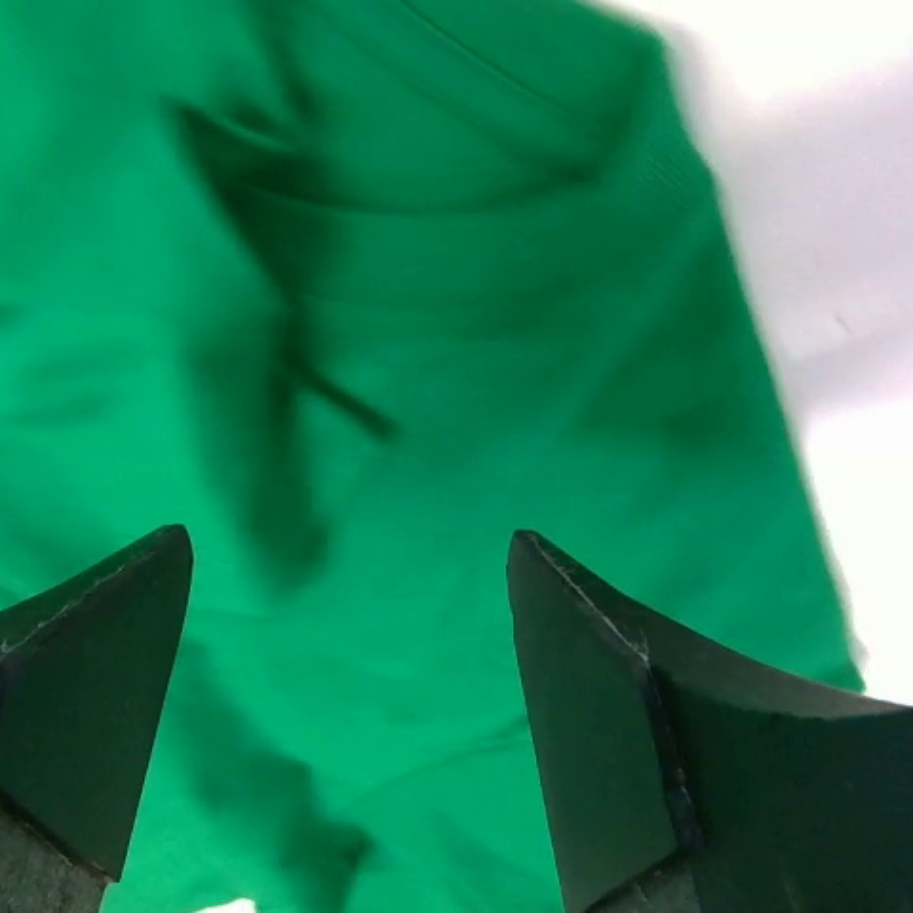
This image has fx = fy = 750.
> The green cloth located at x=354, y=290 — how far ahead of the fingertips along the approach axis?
Roughly 0.05 metres.
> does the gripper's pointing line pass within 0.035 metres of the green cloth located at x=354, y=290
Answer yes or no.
yes
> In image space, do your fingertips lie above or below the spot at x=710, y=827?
Above.
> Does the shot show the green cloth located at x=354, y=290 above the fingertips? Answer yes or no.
Yes.
